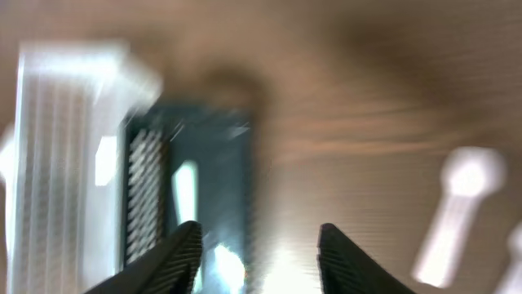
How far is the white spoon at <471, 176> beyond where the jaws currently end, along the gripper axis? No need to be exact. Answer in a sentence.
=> Measured along the approach axis, the fingertips are short of the white spoon at <471, 176> by 18 centimeters.
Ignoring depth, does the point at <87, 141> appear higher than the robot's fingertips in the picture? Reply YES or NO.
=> YES.
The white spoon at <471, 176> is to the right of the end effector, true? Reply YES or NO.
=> YES.
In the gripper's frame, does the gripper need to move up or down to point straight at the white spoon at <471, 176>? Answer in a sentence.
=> In gripper coordinates, the vertical direction toward the white spoon at <471, 176> is down.
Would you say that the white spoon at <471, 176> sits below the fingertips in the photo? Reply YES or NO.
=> NO.
